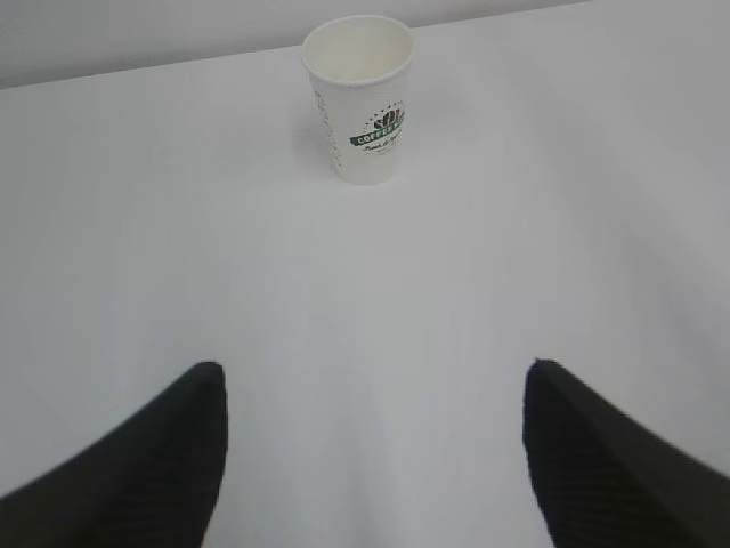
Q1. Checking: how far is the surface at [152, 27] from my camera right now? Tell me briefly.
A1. 0.615 meters from the camera.

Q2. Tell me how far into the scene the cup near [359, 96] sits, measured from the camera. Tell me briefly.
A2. Approximately 0.406 meters.

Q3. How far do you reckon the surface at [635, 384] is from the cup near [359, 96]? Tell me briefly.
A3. ~0.270 meters

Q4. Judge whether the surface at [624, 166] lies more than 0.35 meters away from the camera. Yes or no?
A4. Yes.

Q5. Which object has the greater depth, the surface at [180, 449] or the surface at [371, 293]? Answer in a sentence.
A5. The surface at [371, 293] lies farther out.

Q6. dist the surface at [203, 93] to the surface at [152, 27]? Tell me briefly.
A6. Roughly 0.101 meters in a straight line.

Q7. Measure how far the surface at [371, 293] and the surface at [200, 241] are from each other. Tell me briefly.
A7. Somewhere around 0.153 meters.

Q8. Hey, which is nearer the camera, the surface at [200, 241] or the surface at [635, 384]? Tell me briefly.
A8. The surface at [635, 384], by the look of it.

